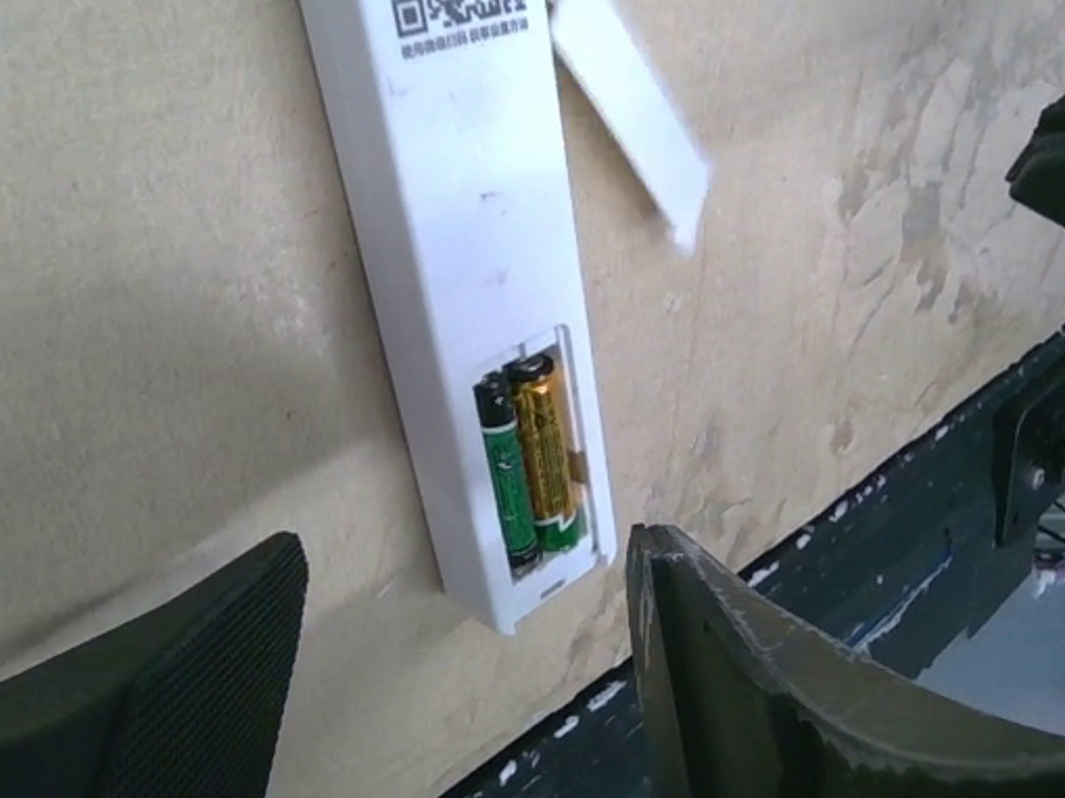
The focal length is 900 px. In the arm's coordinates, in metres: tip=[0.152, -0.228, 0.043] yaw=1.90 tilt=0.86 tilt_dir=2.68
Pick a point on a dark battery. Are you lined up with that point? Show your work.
Dark battery: at (495, 410)
Spot straight below the gripper: (365, 476)
Gap right in the picture ≈ 0.017 m
Gap up in the picture ≈ 0.015 m
Picture right, in the arm's axes = (cos(yaw), sin(yaw)) = (cos(1.90), sin(1.90)) = (-0.323, 0.946)
Picture up, in the arm's axes = (-sin(yaw), cos(yaw)) = (-0.946, -0.323)
Move = gap right * picture right + gap up * picture up = 0.017 * (-0.323, 0.946) + 0.015 * (-0.946, -0.323) = (-0.020, 0.011) m
Goal = tip + move = (0.152, -0.228) + (-0.020, 0.011) = (0.132, -0.217) m
Length of the move = sqrt((-0.020)^2 + 0.011^2) = 0.023 m
Lined up (within 0.02 m)? 0.023 >= 0.02, so no
